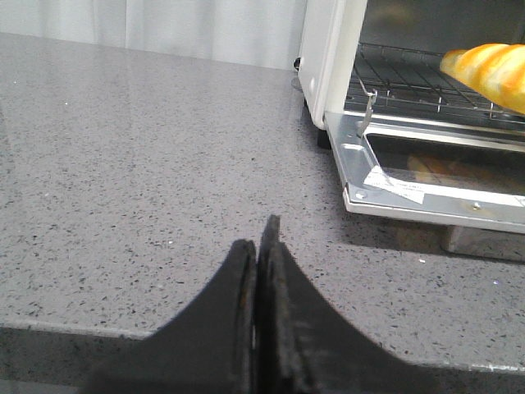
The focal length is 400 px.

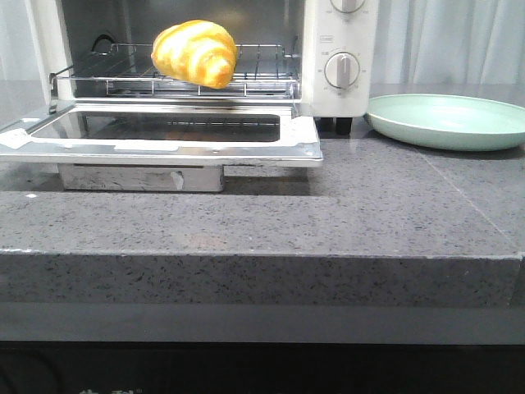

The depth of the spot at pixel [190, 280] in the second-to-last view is two hundred sixteen millimetres.
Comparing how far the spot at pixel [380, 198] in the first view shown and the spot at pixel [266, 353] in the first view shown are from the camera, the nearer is the spot at pixel [266, 353] in the first view shown.
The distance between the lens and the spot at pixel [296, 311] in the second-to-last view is seventy-nine millimetres.
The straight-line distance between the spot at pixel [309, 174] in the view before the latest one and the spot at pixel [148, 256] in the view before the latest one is one hundred sixty-eight millimetres.
